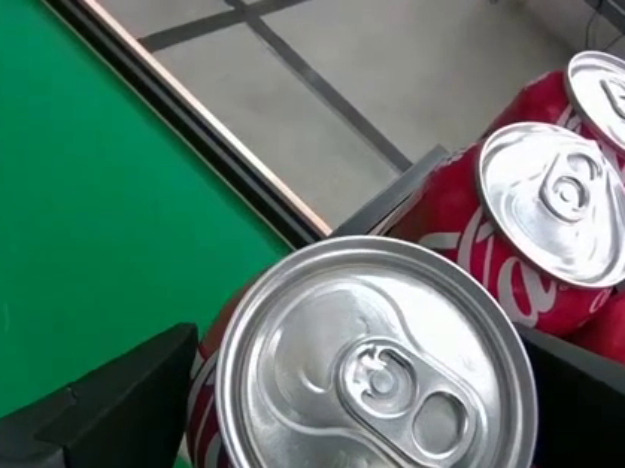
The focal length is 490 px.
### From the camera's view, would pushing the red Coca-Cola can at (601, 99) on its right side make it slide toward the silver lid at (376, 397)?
Yes

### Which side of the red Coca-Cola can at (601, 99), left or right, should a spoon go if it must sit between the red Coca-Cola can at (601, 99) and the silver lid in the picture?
Left

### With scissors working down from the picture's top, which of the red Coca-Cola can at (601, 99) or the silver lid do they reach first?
The red Coca-Cola can

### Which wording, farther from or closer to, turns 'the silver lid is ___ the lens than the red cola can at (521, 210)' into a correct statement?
Closer to

